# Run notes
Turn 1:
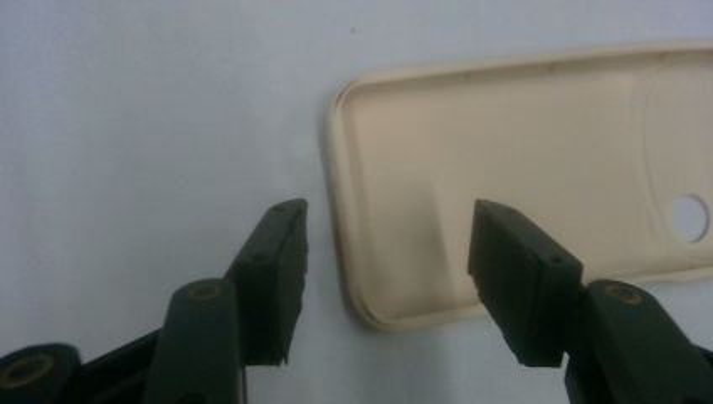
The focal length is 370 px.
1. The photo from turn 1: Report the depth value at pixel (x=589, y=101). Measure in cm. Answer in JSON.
{"estimate_cm": 13.1}
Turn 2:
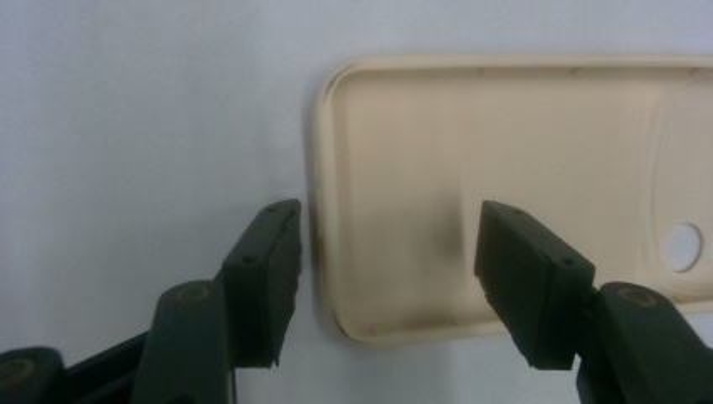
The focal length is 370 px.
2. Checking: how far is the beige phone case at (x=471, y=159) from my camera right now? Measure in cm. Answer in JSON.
{"estimate_cm": 11.4}
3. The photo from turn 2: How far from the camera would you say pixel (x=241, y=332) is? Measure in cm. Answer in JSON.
{"estimate_cm": 6.6}
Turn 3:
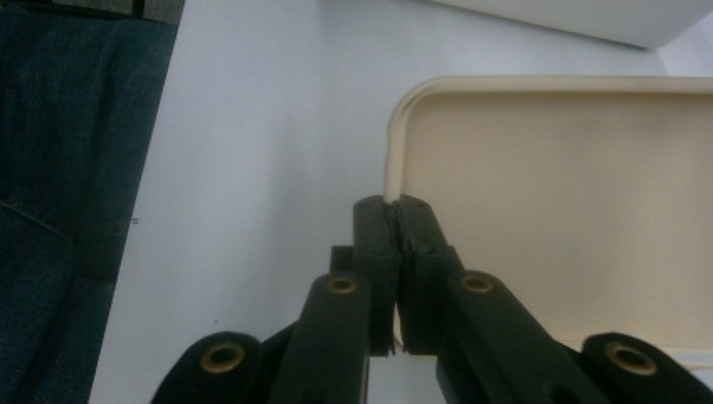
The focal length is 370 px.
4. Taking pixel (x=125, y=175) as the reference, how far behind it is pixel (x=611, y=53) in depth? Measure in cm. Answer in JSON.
{"estimate_cm": 6.8}
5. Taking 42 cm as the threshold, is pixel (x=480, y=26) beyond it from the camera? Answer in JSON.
{"estimate": false}
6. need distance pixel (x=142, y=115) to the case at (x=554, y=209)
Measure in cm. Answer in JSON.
{"estimate_cm": 24.7}
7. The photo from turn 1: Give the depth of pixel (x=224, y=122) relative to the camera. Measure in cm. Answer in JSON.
{"estimate_cm": 11.9}
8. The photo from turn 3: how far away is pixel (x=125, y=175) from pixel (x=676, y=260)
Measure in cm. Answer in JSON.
{"estimate_cm": 27.8}
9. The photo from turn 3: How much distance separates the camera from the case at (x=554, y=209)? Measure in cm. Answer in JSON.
{"estimate_cm": 11.4}
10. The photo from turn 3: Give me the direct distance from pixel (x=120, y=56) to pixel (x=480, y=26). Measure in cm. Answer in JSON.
{"estimate_cm": 25.8}
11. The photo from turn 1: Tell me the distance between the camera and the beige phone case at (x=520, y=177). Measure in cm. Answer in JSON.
{"estimate_cm": 12.8}
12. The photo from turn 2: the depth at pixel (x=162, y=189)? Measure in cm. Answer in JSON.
{"estimate_cm": 10.2}
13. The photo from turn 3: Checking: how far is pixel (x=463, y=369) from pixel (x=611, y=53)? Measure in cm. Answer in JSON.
{"estimate_cm": 34.2}
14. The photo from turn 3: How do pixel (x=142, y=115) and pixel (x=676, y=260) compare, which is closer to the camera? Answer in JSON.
{"estimate": "pixel (x=676, y=260)"}
